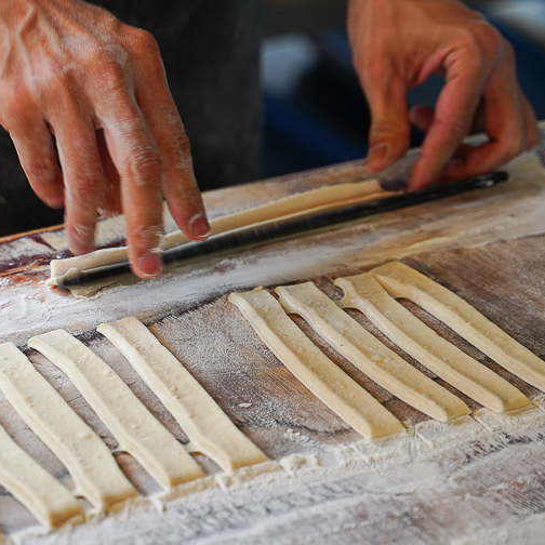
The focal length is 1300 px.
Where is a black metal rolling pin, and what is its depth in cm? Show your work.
Pixel: (294, 226)
Edge pixels: (57, 284), (508, 177)
Apparent size = √((508 − 57)² + (284 − 177)²) = 464 px
Physical size ≈ 21.6 cm
Distance = focal length × physical size ÷ apparent size = 1300 × 21.6 ÷ 464 = 60.5 cm
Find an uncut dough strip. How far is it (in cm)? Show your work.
Pixel: (231, 222)
Edge pixels: (50, 270), (390, 193)
Apparent size = √((390 − 50)² + (270 − 193)²) = 349 px
Physical size ≈ 16.5 cm
Distance = focal length × physical size ÷ apparent size = 1300 × 16.5 ÷ 349 = 61.5 cm
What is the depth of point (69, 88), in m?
0.504
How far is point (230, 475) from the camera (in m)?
0.474
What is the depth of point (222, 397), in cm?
51.1
